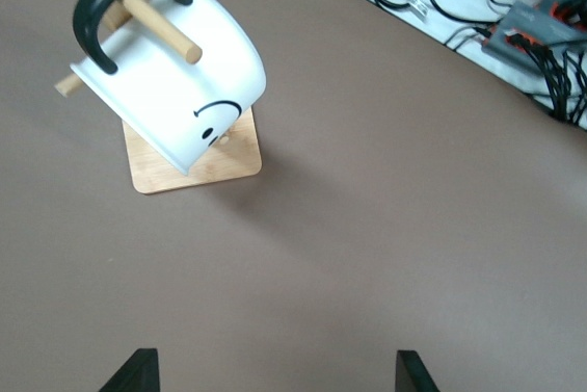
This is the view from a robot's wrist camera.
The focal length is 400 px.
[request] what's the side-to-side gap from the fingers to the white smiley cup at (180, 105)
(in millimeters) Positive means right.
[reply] -61
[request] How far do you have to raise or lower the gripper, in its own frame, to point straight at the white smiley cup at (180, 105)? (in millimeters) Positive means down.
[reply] -122
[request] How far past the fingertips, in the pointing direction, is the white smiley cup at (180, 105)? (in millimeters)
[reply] 79
